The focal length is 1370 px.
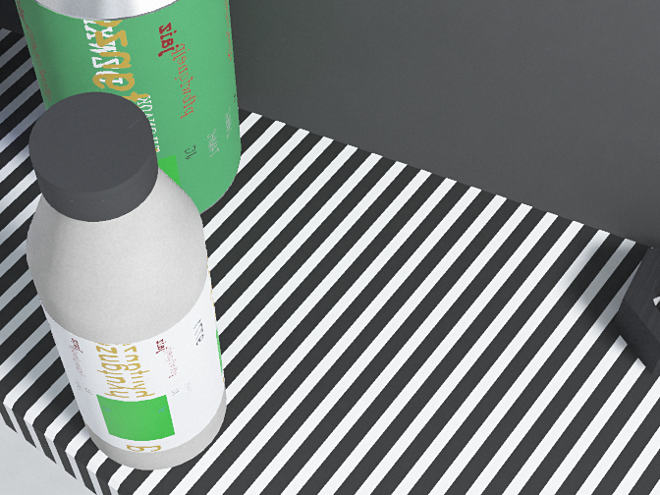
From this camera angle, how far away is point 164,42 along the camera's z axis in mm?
411

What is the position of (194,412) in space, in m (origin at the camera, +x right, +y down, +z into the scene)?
(-0.042, 0.051, 0.426)

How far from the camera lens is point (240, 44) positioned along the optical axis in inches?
19.38

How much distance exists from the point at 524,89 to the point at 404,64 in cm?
4.3

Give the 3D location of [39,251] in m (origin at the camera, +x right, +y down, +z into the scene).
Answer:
(-0.076, 0.001, 0.358)

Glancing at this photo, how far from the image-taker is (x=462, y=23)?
0.436 meters

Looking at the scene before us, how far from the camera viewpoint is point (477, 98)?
46.4 cm

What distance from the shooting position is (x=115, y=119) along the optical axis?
0.336 metres

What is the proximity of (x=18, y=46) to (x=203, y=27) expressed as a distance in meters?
0.148

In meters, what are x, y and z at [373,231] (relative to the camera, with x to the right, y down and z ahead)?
(0.016, -0.006, 0.497)

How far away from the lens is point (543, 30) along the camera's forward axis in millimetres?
424

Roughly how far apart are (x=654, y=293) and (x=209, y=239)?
6.26 inches

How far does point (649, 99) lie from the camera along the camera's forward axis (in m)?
0.431

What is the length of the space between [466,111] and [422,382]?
3.72 inches

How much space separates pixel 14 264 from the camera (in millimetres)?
489

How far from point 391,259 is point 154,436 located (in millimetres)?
114

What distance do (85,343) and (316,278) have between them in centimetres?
12.9

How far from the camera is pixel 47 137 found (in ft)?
1.093
